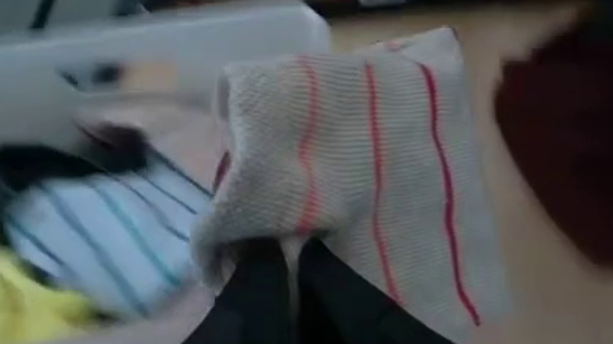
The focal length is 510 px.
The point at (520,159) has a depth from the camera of 43.3 cm.
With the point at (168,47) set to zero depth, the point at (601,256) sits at 9.1 cm.
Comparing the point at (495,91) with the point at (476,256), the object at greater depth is the point at (495,91).
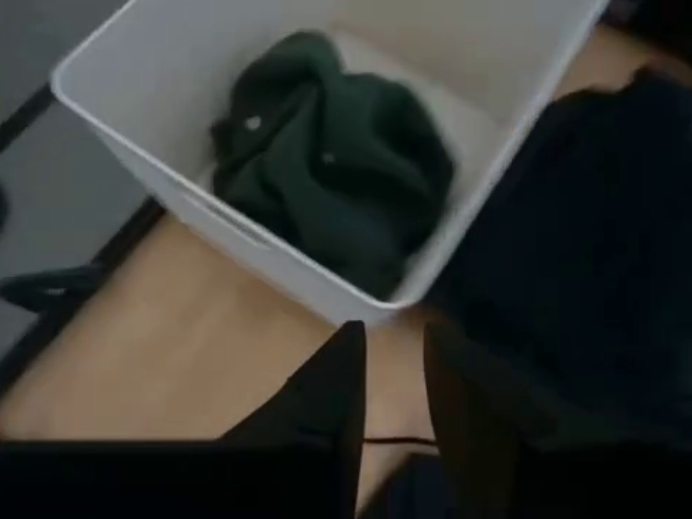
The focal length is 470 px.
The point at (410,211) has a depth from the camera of 42.7 cm.
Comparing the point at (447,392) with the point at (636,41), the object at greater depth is the point at (636,41).
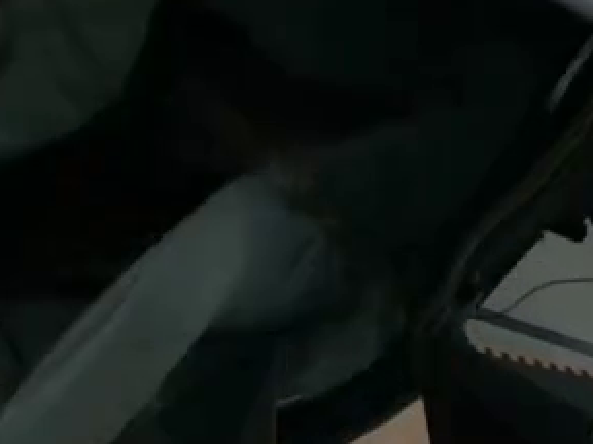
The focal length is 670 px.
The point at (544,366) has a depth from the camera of 206.2 cm.
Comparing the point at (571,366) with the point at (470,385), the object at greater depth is the point at (571,366).
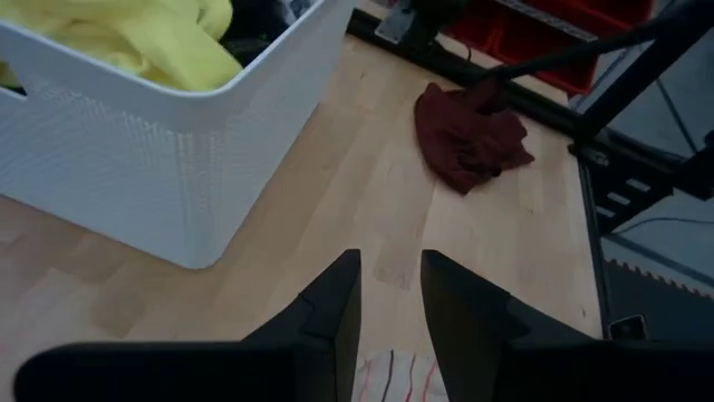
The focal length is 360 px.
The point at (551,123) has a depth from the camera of 69.6 cm.
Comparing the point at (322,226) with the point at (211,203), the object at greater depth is the point at (322,226).
